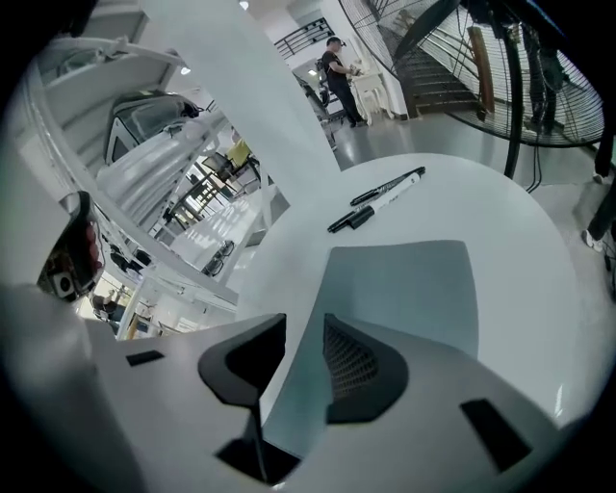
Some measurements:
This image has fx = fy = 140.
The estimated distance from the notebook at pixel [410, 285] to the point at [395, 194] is 138 millimeters.
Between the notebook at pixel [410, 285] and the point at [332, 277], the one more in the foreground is the notebook at pixel [410, 285].
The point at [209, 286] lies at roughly 349 millimeters from the camera.
